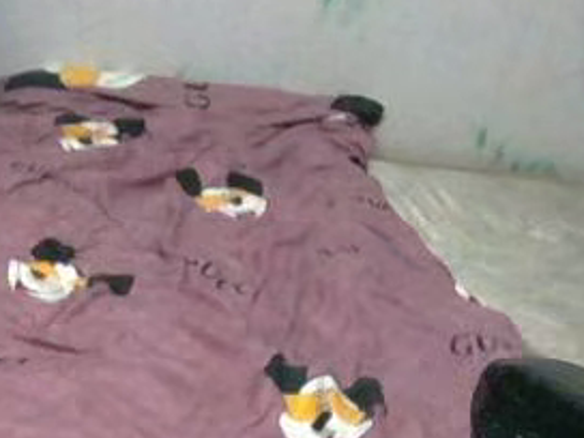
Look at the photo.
In this picture, how far from the camera is the surface at (x=393, y=284) in millimeters?
997
What is the distance between the camera and the surface at (x=509, y=226) in millimeters?
1345
Say the depth of the surface at (x=486, y=301). Use millimeters.
1069
